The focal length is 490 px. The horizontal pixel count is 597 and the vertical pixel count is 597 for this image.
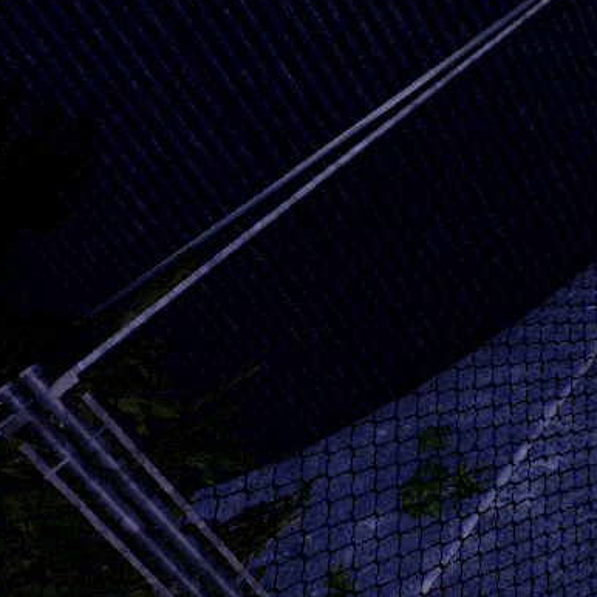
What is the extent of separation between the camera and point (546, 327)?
5649 mm

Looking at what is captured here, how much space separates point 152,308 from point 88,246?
4.65 m

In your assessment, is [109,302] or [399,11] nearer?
[399,11]

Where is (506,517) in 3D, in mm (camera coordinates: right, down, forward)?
(1609, 1706, 3913)

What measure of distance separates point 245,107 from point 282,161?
664mm

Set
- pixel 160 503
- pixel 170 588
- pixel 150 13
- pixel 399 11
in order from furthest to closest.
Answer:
pixel 399 11 > pixel 150 13 > pixel 170 588 > pixel 160 503

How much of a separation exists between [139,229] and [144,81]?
5.09 feet

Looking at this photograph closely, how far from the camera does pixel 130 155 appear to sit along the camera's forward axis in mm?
5269

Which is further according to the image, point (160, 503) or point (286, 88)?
point (286, 88)

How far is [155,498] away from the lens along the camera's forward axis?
1.56 metres

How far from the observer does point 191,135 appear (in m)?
5.20

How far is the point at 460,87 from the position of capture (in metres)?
5.46

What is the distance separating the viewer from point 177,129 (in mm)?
5181

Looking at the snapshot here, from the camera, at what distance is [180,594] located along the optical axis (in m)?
3.07

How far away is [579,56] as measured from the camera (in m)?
5.90

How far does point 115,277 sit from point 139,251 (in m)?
0.50

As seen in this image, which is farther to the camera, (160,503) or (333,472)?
(333,472)

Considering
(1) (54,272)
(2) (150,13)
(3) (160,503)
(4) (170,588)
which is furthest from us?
(1) (54,272)

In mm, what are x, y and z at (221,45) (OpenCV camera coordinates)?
(-783, -2540, 4968)

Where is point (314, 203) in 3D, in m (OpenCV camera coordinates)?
(0.16, -1.04, 5.45)

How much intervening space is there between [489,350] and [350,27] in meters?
3.87

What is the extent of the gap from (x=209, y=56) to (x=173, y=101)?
571 mm

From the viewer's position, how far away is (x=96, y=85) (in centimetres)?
505
